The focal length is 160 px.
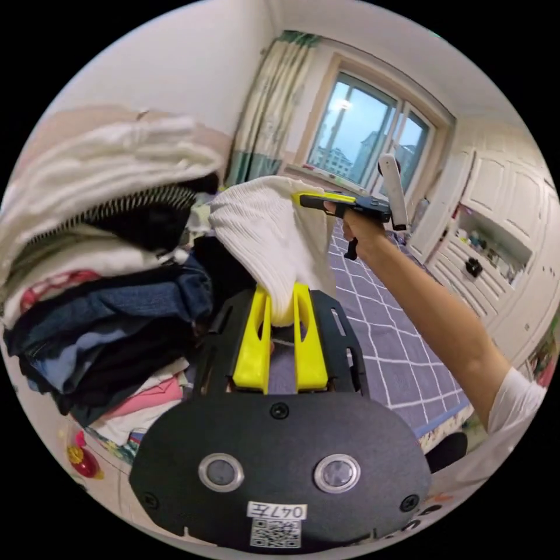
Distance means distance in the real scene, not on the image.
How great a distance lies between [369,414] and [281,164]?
1952 mm

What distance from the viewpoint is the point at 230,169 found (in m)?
1.40

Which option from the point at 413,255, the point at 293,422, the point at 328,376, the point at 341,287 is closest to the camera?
the point at 293,422

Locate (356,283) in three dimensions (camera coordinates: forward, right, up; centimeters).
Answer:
(74.8, 36.0, 0.2)

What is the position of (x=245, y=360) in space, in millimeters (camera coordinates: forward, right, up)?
(69, -16, -35)

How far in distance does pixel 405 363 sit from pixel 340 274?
0.48m

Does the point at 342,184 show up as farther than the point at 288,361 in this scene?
Yes

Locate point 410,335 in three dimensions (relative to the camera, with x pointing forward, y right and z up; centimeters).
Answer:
(57.2, 57.4, -23.2)

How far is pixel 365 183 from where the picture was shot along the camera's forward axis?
1717mm

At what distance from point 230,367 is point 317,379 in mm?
38

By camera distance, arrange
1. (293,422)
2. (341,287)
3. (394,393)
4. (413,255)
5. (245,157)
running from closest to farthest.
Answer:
(293,422) → (394,393) → (341,287) → (245,157) → (413,255)

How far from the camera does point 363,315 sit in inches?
22.49

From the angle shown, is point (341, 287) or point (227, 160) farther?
point (227, 160)

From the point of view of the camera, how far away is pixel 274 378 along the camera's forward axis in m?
0.32

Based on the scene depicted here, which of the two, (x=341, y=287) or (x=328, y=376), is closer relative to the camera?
(x=328, y=376)

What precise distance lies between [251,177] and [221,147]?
17.72 inches

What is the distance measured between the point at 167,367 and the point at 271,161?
1820 millimetres

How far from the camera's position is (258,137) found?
115.6 centimetres

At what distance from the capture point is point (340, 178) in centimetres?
166.1

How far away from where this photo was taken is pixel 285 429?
0.04m

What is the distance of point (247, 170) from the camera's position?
4.476 ft

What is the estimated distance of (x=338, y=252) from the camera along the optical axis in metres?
0.96

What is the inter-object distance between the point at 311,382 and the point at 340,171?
2.29 metres
